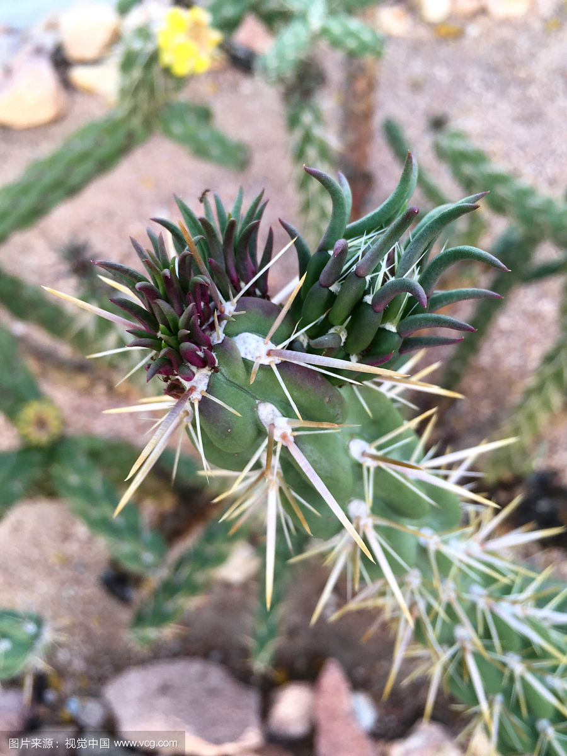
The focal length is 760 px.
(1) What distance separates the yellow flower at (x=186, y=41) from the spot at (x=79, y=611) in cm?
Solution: Around 33.3 centimetres.
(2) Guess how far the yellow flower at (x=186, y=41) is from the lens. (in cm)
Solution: Around 42.7 centimetres.
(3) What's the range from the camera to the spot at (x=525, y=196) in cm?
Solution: Around 42.2 centimetres.
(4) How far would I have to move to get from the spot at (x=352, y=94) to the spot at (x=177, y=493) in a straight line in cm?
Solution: Around 28.8 centimetres.
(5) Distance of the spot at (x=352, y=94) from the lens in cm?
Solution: Around 51.4 centimetres.
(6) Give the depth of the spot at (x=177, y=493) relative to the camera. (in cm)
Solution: Around 46.1 centimetres.
